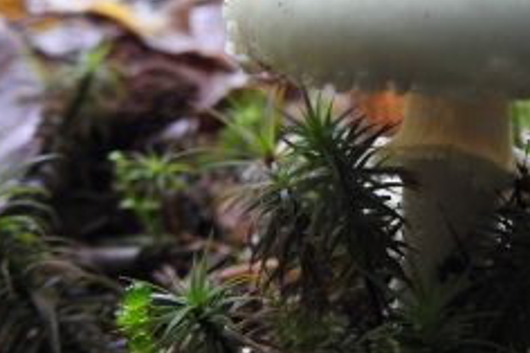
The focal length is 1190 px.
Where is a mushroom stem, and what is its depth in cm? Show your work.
Position in the image: (450, 172)
Edges: (425, 277), (468, 97)
Apparent size = √((468 − 425)² + (277 − 97)²) = 185 px
Real size ≈ 2.9 cm
Depth = focal length × real size / apparent size = 1190 × 2.9 / 185 = 18.7 cm
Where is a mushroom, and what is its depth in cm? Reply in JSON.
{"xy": [472, 21], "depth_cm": 14.9}
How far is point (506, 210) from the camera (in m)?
0.183
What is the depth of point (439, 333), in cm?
16.6
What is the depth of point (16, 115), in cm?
22.3
